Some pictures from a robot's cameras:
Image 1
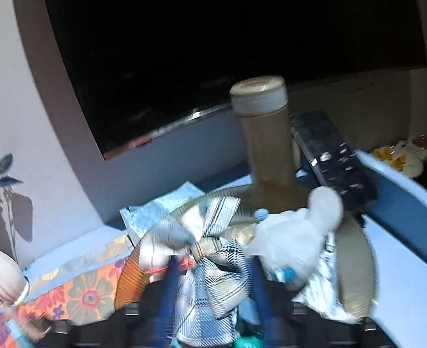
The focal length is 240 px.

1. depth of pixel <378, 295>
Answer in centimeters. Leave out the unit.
20.1
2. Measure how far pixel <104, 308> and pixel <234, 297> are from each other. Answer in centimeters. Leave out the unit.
27.0
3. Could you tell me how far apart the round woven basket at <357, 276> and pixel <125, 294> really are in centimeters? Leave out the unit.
24.0
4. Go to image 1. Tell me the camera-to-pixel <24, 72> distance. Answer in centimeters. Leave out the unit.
30.2
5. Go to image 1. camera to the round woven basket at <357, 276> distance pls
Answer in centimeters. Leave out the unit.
18.0
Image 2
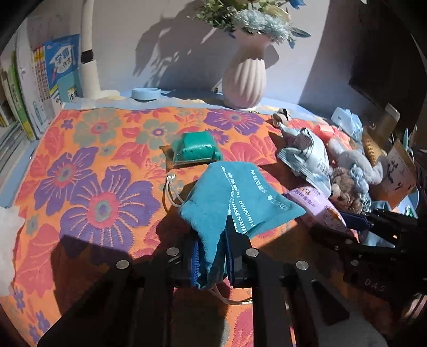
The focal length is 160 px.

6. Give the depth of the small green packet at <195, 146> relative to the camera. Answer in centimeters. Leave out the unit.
17.3
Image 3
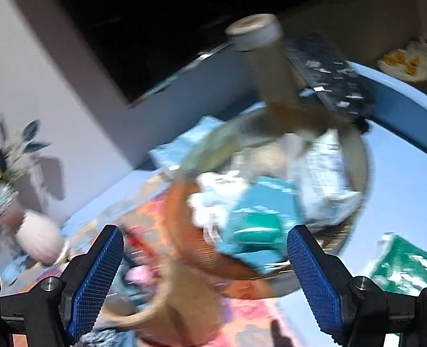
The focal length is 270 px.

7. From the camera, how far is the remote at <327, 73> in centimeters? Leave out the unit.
35.6
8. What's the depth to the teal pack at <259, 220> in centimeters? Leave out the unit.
28.2
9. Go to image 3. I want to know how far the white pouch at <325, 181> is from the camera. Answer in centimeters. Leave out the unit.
27.3
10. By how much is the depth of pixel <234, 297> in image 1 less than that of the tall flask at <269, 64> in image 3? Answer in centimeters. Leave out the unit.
25.0
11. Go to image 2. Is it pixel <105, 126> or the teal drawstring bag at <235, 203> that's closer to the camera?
teal drawstring bag at <235, 203>
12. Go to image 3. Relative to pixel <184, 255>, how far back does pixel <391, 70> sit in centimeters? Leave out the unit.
35.9
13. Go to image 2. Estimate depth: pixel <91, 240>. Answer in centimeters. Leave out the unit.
11.1
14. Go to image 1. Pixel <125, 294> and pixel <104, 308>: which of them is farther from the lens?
pixel <104, 308>
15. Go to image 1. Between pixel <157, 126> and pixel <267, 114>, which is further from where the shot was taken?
pixel <157, 126>
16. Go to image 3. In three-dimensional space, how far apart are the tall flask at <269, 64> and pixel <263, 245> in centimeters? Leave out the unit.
24.7
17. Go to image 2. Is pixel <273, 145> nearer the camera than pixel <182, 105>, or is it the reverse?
pixel <273, 145>
